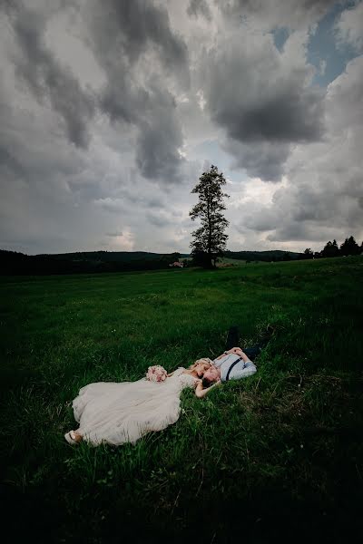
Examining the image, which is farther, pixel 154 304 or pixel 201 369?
pixel 154 304

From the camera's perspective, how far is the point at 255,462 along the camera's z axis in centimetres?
303

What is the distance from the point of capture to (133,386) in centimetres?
486

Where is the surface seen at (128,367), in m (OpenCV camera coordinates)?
(-1.42, 2.57, 6.18)

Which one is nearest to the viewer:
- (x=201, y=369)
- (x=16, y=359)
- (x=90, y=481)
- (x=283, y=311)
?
(x=90, y=481)

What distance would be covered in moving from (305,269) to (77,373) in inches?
840

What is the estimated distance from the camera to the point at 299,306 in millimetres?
9555

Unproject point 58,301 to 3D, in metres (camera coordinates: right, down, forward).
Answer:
(-8.54, 2.05, 16.03)

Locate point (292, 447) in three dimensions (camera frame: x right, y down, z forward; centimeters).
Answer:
(154, 244, 320)

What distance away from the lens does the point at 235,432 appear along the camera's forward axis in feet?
11.7

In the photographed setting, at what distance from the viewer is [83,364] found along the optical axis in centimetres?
608

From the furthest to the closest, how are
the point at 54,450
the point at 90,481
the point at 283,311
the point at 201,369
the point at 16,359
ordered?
the point at 283,311, the point at 16,359, the point at 201,369, the point at 54,450, the point at 90,481

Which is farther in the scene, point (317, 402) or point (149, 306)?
point (149, 306)

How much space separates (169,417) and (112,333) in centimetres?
534

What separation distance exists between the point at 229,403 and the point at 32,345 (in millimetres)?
6721

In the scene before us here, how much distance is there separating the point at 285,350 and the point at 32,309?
1378 cm

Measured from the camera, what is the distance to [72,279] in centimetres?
4097

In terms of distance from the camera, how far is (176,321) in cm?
936

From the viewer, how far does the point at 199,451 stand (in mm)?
3273

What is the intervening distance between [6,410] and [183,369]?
3586 mm

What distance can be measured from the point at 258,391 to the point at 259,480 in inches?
73.8

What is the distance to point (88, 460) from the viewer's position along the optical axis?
3.08 m
